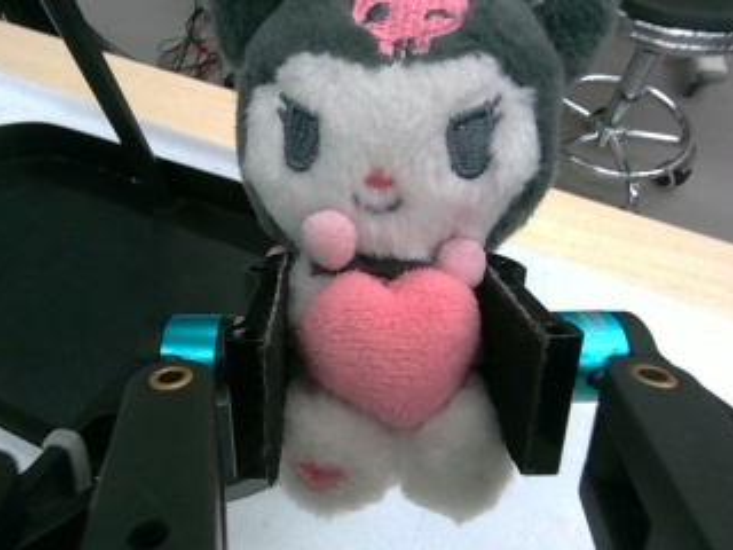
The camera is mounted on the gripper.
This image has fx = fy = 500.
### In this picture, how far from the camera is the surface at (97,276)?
263 mm

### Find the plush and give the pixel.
(392,230)

